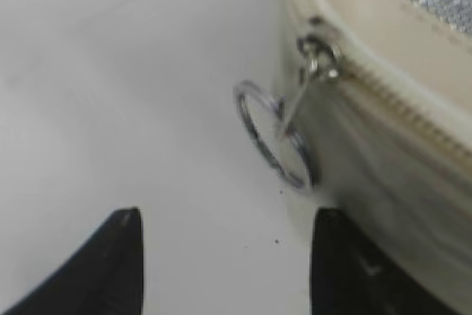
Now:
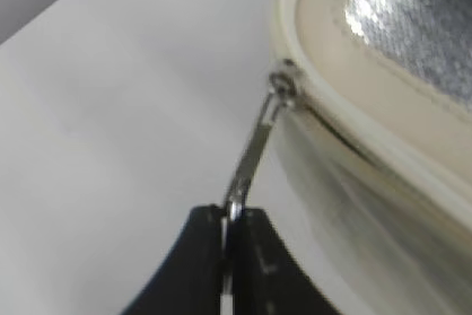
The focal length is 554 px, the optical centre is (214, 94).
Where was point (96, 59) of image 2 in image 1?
[43, 10]
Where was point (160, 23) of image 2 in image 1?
out of view
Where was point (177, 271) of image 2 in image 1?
on the gripper
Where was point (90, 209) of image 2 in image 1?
[37, 175]
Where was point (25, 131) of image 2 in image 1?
out of view
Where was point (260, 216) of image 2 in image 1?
on the gripper
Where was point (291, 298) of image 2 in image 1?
on the gripper
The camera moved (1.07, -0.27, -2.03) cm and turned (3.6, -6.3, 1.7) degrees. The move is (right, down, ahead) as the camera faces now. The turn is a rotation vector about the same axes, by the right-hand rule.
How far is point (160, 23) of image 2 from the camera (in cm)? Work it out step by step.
Match in image 1: out of view, so can't triangulate
Depth by eye: about 32.0 cm
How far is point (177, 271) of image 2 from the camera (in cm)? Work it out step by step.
Match in image 1: it moves with the camera, so can't triangulate
Depth by eye: about 8.9 cm
